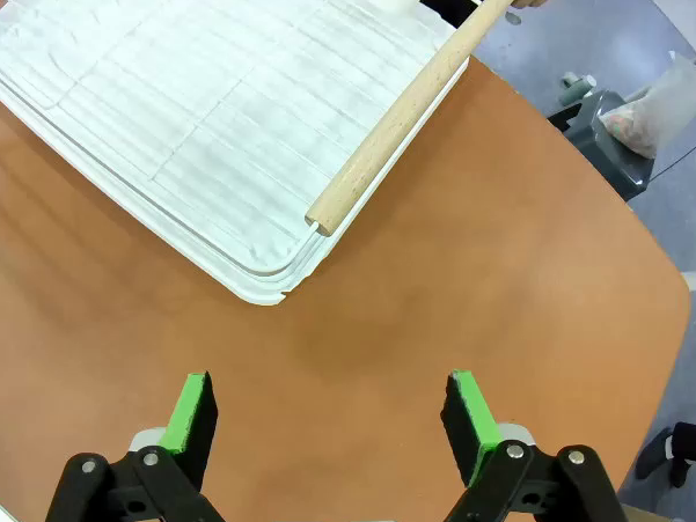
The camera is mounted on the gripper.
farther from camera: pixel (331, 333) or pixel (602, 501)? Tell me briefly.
Looks like pixel (331, 333).
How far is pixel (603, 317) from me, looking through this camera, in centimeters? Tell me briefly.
36.0cm, roughly.
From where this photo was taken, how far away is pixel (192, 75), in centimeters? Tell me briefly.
Looks like 31.1cm.
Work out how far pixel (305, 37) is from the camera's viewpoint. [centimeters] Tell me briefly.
Pixel (305, 37) sits about 33.4cm away.
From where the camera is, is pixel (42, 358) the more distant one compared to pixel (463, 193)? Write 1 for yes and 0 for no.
0
